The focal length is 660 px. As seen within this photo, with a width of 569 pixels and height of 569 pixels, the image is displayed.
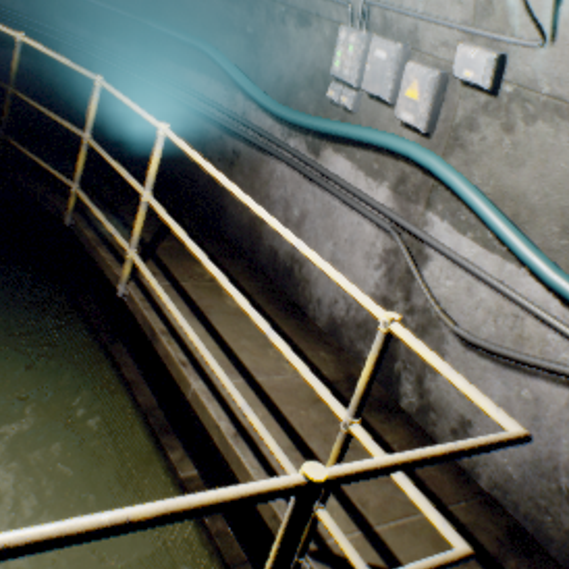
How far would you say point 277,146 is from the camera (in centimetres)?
563

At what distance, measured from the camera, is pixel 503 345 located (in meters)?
3.96

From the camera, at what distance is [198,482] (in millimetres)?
4463

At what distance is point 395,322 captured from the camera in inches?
107

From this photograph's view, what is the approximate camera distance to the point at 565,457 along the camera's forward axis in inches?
144

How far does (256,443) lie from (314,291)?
183 cm

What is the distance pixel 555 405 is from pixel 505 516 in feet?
2.36

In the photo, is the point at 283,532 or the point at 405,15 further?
the point at 405,15

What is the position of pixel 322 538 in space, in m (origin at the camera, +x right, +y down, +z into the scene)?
(0.19, 1.18, 3.35)

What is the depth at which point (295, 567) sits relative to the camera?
325 cm

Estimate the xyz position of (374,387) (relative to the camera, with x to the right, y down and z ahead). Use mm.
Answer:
(639, 683, 4773)

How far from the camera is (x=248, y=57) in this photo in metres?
6.01

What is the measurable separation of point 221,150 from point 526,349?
369 cm

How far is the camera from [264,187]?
5.93 metres

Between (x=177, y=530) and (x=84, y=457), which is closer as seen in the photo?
(x=177, y=530)

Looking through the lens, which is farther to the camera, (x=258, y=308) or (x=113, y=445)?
(x=258, y=308)

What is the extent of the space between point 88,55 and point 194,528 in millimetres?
5417

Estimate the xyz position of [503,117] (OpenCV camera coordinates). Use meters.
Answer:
(1.30, -1.01, 3.82)

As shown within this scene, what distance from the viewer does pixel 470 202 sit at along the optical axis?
3904 mm

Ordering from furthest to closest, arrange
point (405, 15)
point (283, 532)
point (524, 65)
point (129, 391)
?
point (129, 391) → point (405, 15) → point (524, 65) → point (283, 532)

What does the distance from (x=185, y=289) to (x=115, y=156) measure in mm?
3054

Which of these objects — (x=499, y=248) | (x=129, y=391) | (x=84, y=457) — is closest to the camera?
(x=499, y=248)

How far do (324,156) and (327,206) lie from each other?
16.0 inches
